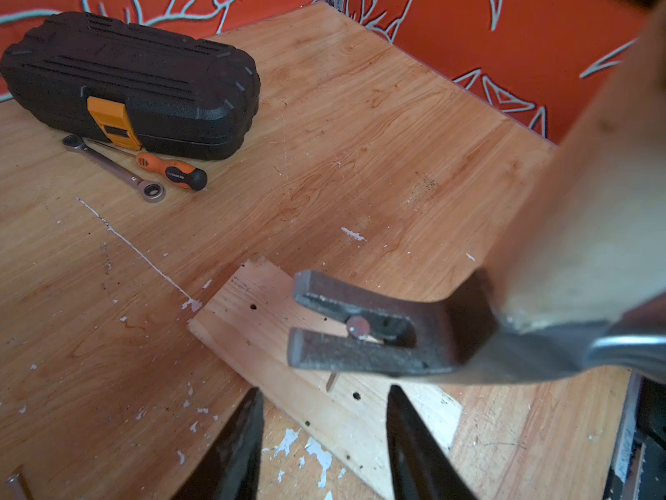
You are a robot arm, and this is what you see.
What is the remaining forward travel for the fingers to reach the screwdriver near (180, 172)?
23.7 cm
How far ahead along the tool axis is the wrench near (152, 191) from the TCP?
23.7 cm
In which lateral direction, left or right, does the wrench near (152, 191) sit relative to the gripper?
left
